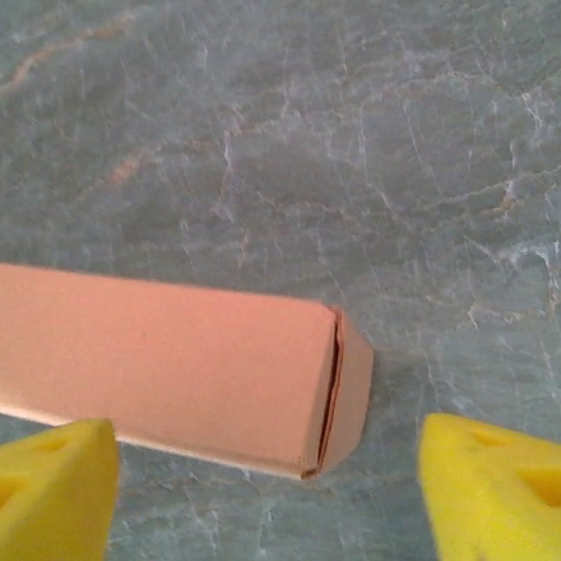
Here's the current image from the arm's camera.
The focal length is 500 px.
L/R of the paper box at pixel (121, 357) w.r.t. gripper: Left
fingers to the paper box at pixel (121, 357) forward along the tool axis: 0.038 m
